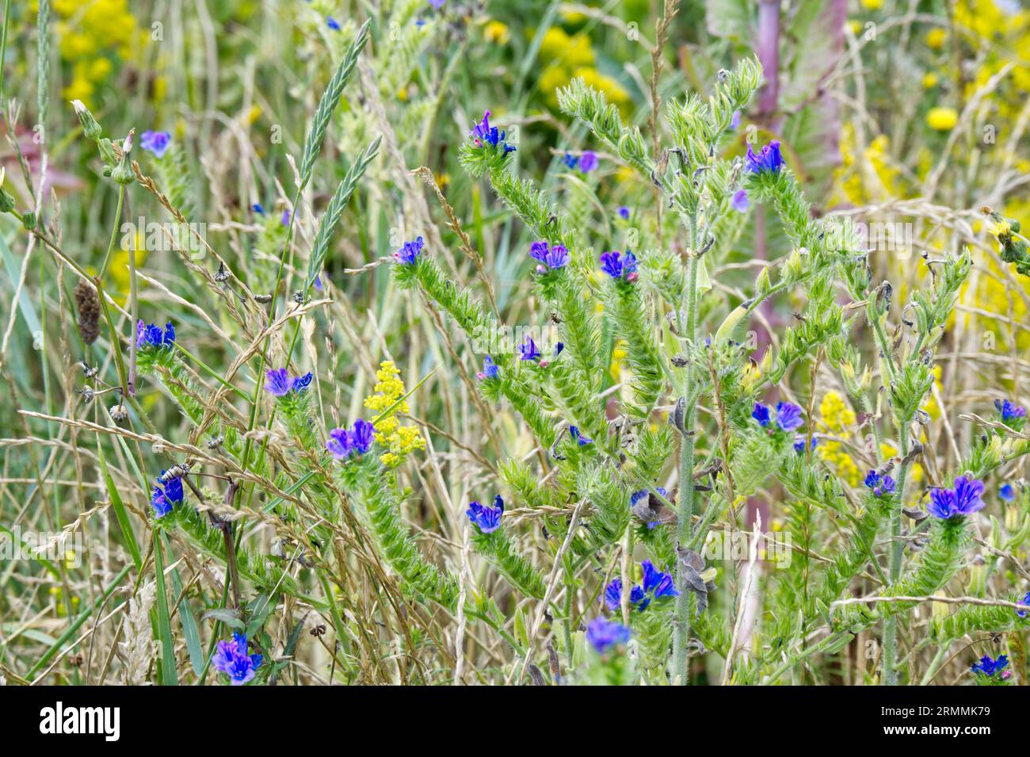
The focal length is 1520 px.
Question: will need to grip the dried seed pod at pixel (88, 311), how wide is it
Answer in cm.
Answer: 0.9cm

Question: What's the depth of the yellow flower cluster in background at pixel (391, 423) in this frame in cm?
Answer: 62.3cm

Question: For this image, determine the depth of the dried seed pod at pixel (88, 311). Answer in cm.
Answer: 67.2cm

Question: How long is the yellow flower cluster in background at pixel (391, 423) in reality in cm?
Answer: 4.3cm

